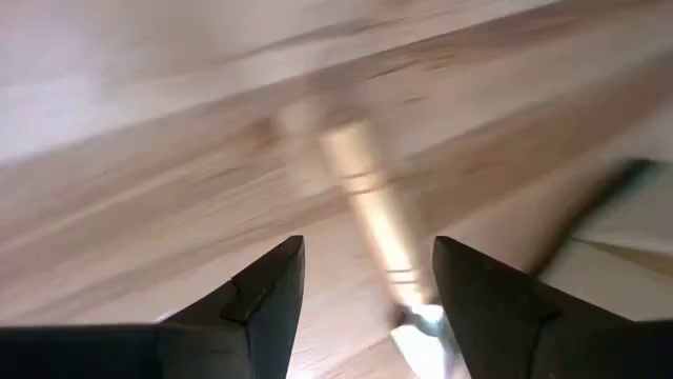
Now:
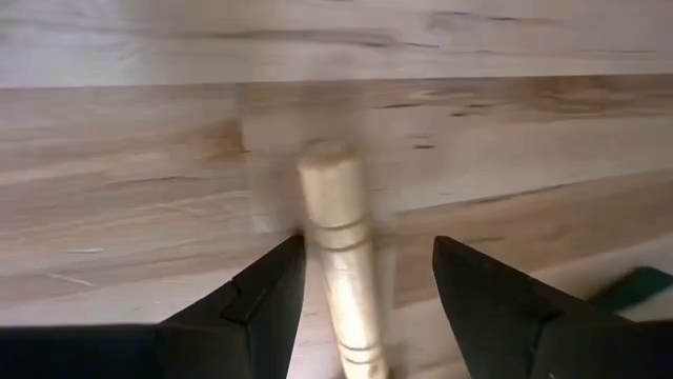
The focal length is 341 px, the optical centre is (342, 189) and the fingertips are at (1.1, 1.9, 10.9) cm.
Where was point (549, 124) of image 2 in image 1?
[518, 55]
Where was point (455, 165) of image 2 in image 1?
[444, 109]
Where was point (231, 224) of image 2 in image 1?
[287, 193]
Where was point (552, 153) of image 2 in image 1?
[522, 79]
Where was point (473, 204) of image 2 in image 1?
[467, 136]
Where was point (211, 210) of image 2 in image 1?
[270, 185]
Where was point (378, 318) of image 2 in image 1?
[416, 242]
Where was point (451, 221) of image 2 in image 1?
[453, 154]
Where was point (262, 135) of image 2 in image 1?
[291, 120]
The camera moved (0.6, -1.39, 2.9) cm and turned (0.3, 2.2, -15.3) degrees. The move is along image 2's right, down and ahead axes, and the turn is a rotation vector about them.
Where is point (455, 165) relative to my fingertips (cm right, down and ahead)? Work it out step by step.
Match in image 1: (444, 109)
Lens distortion: small
Corrected for the turn = (444, 109) rotated by (-0.3, -2.2, 15.3) degrees = (447, 139)
Disparity in y = 139 - 165 = -26 px
Pixels from centre = 139 - 189 = -50 px
Depth = (focal length · move down - pixels from centre · move ahead) / disparity = (341 · (-1.39) - (-50) · 2.9) / (-26) = (-473.99 - (-145)) / (-26) = -328.99 / (-26) = 12.7 cm
Right of the camera = (x - centre x) · depth / focal length = (455 - 342) · 12.7 / 341 = 4.2 cm
Down from the camera = (y - centre y) · depth / focal length = (165 - 189) · 12.7 / 341 = -0.9 cm
Offset = (right, down, depth) - fingertips = (4.2, -0.9, 12.7) - (1.1, 1.9, 10.9) = (3.1, -2.8, 1.8) cm
Between the fingers? no
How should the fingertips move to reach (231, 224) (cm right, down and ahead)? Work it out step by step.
Match in image 1: (287, 193)
Lens distortion: small
Corrected for the turn = (287, 193) rotated by (-0.3, -2.2, 15.3) degrees = (274, 178)
Disparity in y = 178 - 224 = -46 px
Pixels from centre = 178 - 189 = -11 px
Depth = (focal length · move down - pixels from centre · move ahead) / disparity = (341 · (-1.39) - (-11) · 2.9) / (-46) = (-473.99 - (-31.9)) / (-46) = -442.09 / (-46) = 9.6 cm
Right of the camera = (x - centre x) · depth / focal length = (231 - 342) · 9.6 / 341 = -3.1 cm
Down from the camera = (y - centre y) · depth / focal length = (224 - 189) · 9.6 / 341 = 1.0 cm
Offset = (right, down, depth) - fingertips = (-3.1, 1.0, 9.6) - (1.1, 1.9, 10.9) = (-4.2, -0.9, -1.3) cm
Between the fingers? maybe
